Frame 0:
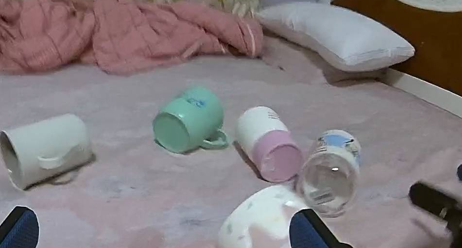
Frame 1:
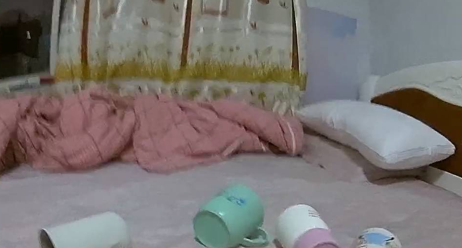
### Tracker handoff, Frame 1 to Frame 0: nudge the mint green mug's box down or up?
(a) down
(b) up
b

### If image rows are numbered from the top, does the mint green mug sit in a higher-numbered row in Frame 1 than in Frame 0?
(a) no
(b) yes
b

